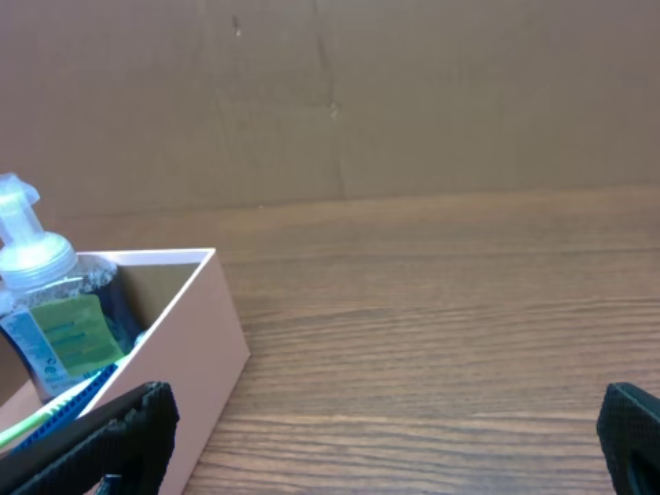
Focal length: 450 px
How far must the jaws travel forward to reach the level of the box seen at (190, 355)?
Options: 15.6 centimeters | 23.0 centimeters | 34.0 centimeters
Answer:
15.6 centimeters
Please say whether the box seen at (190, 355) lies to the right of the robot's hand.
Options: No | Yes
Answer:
No
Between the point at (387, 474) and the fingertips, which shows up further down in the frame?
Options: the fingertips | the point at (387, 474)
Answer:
the point at (387, 474)
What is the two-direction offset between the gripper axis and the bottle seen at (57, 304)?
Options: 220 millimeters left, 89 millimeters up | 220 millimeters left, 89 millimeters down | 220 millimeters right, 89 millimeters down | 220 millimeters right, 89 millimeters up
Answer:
220 millimeters left, 89 millimeters down
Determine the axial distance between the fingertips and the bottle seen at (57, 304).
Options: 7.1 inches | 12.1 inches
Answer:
7.1 inches
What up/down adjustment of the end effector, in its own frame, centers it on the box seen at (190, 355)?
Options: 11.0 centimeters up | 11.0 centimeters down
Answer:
11.0 centimeters down
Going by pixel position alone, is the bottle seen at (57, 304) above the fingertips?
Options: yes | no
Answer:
yes
